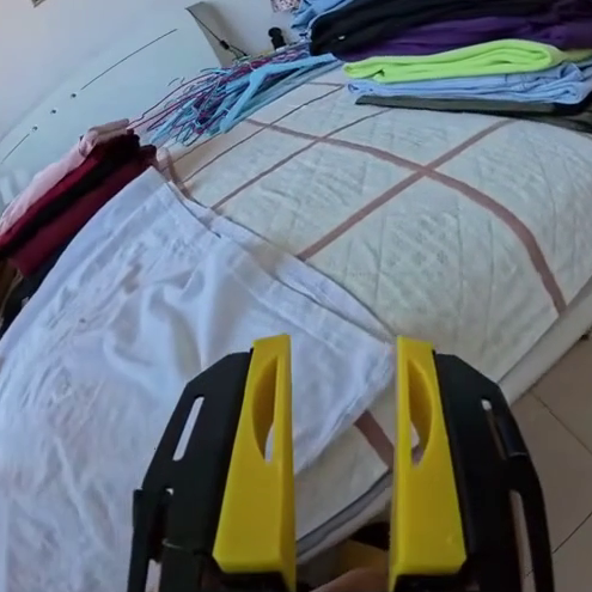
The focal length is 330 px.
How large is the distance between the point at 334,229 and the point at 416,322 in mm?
123

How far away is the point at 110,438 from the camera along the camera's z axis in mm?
248

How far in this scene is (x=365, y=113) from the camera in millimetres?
520

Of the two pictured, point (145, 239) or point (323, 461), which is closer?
point (323, 461)

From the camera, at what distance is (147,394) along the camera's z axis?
26.1cm

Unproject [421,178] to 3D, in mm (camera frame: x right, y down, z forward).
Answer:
(119, -121, 315)

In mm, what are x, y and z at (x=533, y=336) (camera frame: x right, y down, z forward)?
(198, 24, 235)

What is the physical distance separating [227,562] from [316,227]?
0.966 feet

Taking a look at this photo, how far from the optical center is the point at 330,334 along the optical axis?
23.6cm

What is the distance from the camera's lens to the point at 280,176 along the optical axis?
43.4 cm

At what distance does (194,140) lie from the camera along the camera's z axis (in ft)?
2.740

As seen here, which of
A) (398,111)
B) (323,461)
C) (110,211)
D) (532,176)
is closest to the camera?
(323,461)

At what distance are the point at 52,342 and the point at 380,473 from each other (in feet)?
1.533

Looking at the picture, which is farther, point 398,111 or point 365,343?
point 398,111

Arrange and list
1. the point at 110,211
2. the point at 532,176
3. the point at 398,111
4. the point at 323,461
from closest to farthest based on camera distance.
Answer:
the point at 323,461
the point at 532,176
the point at 398,111
the point at 110,211

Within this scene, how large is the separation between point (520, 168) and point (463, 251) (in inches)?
5.16

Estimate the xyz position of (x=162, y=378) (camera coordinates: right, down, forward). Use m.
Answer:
(-0.113, 0.063, 0.264)

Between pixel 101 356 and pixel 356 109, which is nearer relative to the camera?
pixel 101 356

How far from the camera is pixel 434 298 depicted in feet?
0.768

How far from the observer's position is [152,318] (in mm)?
317

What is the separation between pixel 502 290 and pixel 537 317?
0.044 metres

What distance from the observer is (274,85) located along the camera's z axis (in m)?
0.892

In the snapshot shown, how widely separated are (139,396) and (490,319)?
29.5 cm
